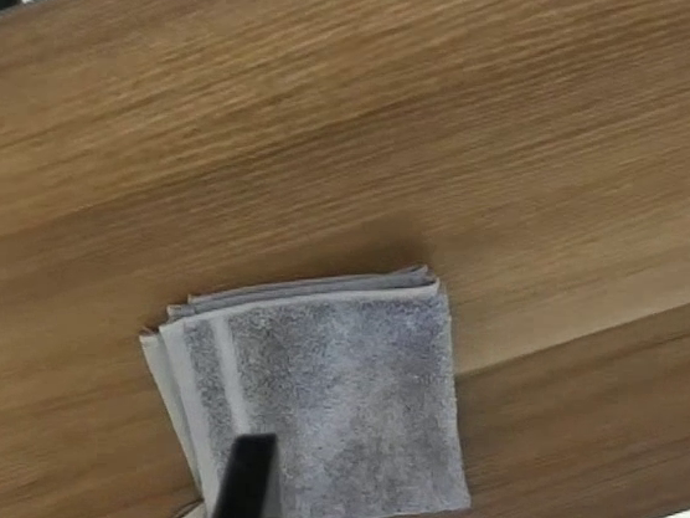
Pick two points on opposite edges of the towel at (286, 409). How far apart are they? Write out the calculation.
True size ≈ 17.3 cm
Endpoints: (175, 427), (455, 383)
Size in pixels = √((455 - 175)² + (427 - 383)²) = 283 px
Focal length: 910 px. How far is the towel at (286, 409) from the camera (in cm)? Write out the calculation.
Depth = focal length × true size / size in pixels = 910 × 17.3 / 283 = 55.6 cm
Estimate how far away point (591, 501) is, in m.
0.62
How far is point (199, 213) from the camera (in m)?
0.51
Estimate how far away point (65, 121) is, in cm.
48.4
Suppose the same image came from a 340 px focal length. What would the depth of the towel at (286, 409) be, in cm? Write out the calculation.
Depth = focal length × true size / size in pixels = 340 × 17.3 / 283 = 20.8 cm
